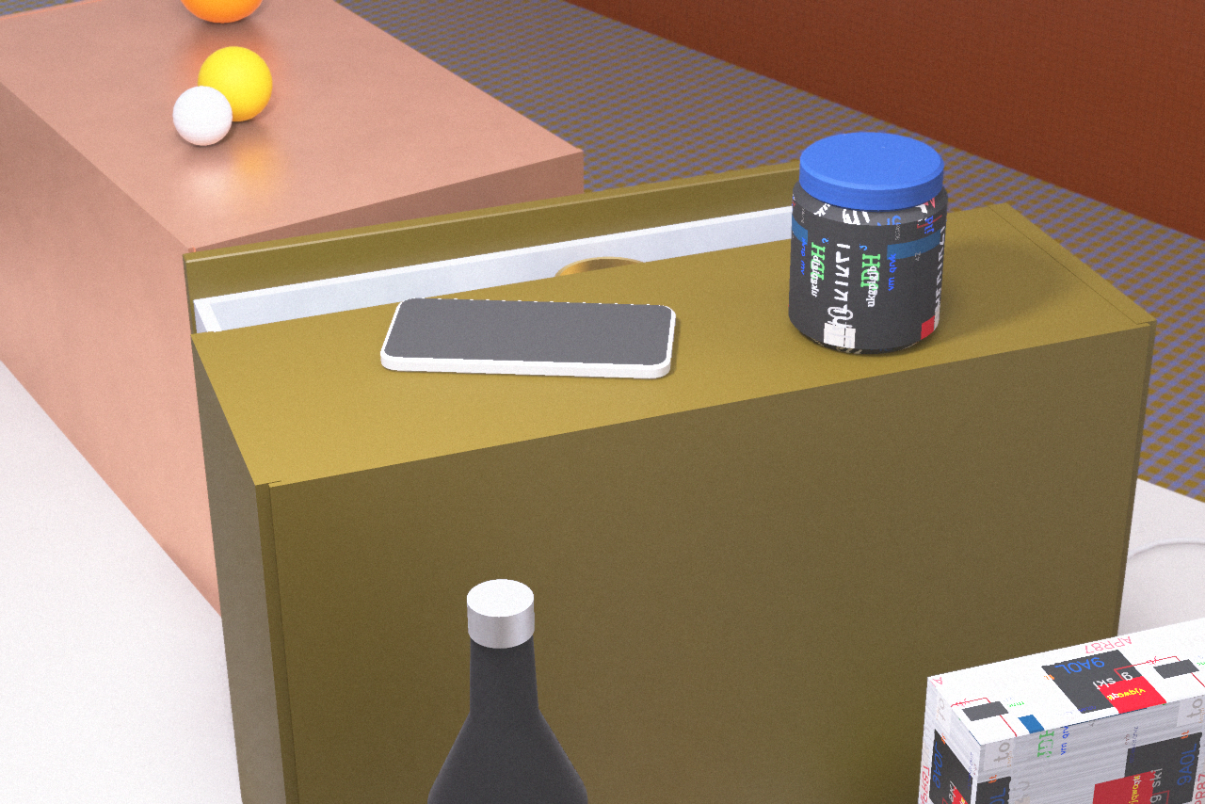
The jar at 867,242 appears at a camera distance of 113 cm.
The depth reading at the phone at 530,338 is 117 cm.
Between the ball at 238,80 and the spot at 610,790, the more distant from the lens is the ball at 238,80.
